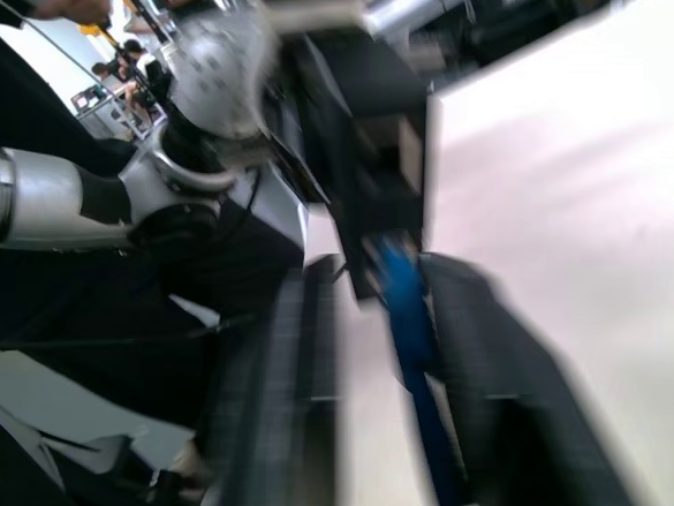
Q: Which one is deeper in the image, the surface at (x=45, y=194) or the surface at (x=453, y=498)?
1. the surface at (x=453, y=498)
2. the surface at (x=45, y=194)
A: 2.
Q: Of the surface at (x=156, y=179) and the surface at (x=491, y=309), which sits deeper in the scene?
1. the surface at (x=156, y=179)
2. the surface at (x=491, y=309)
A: 1.
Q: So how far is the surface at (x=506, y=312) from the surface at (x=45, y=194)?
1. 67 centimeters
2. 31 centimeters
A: 2.
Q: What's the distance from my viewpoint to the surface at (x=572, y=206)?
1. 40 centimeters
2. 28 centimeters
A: 2.
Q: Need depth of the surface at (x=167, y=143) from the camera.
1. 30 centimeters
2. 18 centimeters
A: 1.
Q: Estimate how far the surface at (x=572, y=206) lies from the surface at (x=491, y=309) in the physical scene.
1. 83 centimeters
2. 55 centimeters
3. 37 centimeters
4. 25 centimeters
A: 4.
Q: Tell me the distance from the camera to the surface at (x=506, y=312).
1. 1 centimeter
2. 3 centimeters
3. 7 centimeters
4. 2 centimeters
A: 3.
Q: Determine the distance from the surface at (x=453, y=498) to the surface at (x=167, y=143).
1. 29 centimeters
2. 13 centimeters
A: 1.
